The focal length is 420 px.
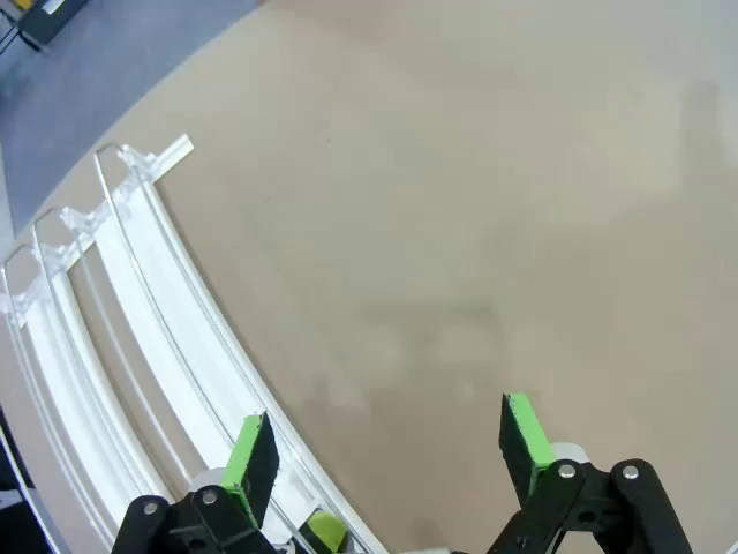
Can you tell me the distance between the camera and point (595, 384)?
0.227m

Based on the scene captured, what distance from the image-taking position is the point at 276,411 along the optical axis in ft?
0.795

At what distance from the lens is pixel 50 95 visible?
3.731ft

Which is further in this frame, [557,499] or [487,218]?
[487,218]

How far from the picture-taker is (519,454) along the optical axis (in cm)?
11.3

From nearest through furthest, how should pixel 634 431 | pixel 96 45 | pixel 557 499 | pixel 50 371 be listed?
1. pixel 557 499
2. pixel 634 431
3. pixel 50 371
4. pixel 96 45

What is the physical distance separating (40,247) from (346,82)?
0.298 metres

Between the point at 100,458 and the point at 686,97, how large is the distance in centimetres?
54.1

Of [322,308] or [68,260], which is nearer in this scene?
[322,308]

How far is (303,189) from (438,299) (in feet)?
0.369

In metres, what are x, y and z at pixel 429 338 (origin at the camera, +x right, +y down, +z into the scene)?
(0.031, 0.024, 0.243)

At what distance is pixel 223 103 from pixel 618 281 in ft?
1.011

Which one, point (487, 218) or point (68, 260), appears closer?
point (487, 218)

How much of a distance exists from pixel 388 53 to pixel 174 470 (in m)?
0.334

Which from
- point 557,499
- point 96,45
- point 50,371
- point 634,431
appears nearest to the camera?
point 557,499

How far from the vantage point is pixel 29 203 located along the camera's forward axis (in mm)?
1074

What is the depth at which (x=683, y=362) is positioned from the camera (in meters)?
0.220

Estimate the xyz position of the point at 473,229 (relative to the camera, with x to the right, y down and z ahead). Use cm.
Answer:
(5.8, -4.2, 24.7)

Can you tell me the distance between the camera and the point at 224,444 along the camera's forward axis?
0.245 meters

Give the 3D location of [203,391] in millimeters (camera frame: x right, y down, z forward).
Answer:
(-113, 61, 251)

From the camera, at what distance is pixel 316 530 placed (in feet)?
0.707

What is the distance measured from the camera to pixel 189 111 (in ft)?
0.939

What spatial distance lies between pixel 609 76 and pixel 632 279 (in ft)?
0.509
